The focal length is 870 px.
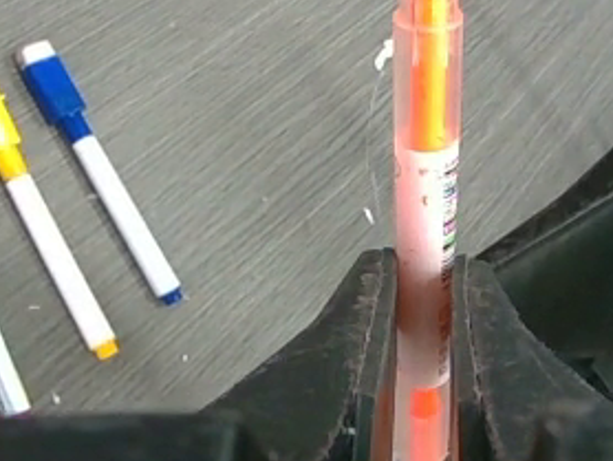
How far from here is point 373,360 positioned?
107mm

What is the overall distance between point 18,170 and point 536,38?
31.0cm

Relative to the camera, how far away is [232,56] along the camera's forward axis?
0.390 metres

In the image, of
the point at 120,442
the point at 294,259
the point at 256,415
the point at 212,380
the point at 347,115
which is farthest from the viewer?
the point at 347,115

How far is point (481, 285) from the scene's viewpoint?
0.409 ft

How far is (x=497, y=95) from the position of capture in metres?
0.470

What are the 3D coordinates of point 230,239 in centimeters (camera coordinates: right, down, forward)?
(-3.1, 0.3, 37.0)

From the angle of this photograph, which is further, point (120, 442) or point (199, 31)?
point (199, 31)

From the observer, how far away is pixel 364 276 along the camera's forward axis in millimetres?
132

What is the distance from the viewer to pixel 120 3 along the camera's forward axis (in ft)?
1.209

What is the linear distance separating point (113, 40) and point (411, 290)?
25.8cm

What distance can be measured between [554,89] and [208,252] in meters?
0.247

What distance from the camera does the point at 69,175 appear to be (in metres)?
0.342

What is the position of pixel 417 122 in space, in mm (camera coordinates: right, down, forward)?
(16, -16, 124)

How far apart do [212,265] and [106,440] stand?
0.328m

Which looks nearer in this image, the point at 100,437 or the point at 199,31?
the point at 100,437

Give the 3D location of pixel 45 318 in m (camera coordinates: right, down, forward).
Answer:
(-0.092, 0.031, 0.327)

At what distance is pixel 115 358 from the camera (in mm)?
336

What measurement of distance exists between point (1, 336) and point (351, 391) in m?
0.246

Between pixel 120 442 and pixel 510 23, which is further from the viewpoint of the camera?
pixel 510 23

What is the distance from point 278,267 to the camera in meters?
0.378

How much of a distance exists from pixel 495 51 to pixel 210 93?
0.182 m

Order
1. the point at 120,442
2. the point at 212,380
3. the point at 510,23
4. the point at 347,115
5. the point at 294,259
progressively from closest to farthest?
1. the point at 120,442
2. the point at 212,380
3. the point at 294,259
4. the point at 347,115
5. the point at 510,23
